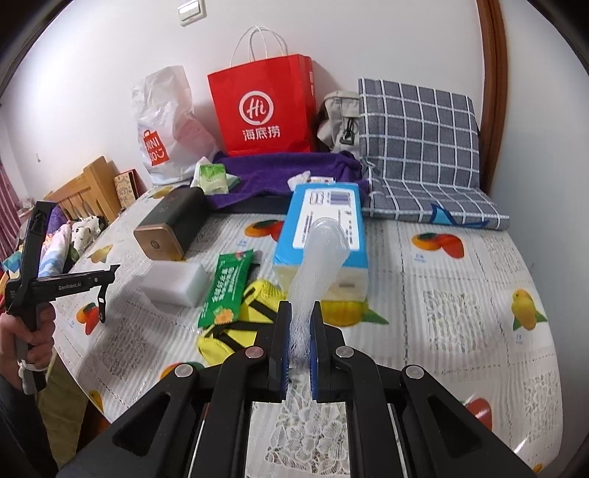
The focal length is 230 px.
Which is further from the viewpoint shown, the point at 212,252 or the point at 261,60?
the point at 261,60

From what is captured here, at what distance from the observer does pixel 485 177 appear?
18.29 inches

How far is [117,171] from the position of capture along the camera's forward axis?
0.770 metres

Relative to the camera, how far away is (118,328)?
219 mm

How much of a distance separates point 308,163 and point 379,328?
39.9cm

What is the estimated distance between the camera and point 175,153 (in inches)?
18.52

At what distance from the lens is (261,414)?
0.152 metres

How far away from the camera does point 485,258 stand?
0.245 meters

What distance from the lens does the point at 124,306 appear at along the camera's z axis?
9.74 inches

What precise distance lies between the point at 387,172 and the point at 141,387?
0.507 m

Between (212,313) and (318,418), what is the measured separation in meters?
0.145

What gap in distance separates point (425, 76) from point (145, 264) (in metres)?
0.741

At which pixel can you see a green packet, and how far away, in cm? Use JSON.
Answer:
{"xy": [228, 291], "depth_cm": 23.5}

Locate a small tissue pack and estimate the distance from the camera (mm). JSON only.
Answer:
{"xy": [212, 178], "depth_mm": 406}

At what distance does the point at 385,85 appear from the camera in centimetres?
33.3

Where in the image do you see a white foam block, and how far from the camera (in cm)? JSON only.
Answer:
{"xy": [177, 283], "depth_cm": 23.3}

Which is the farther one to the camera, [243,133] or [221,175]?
[243,133]

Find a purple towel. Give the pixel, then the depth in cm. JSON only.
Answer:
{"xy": [280, 169], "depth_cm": 50.0}

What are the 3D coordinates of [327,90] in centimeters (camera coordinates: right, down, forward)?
(7.2, -41.0, 47.2)

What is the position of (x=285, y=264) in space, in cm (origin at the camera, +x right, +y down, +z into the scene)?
(-1.2, 1.3, 20.6)

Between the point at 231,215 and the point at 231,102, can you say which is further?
the point at 231,102

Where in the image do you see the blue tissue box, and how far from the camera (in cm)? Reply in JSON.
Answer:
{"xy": [324, 206], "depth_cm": 26.3}

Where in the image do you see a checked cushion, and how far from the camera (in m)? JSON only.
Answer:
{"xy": [423, 147], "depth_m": 0.365}
